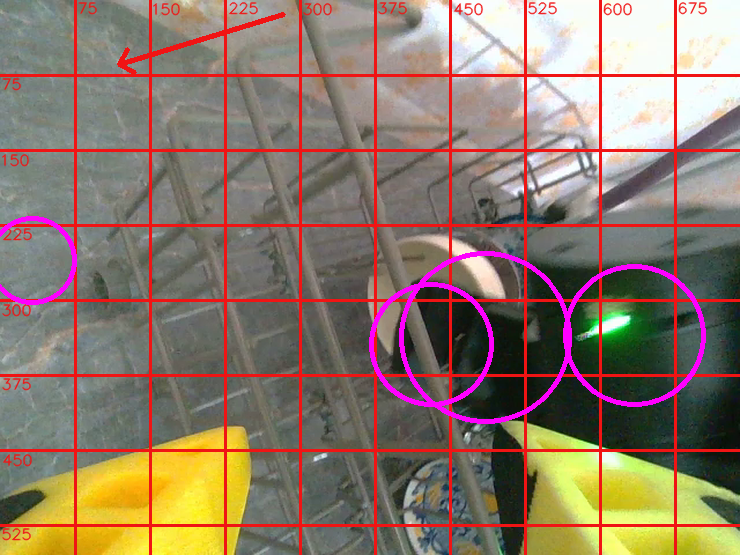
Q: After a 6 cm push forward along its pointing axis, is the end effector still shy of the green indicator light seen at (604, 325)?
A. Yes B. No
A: B
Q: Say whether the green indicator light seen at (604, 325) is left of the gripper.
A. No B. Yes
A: A
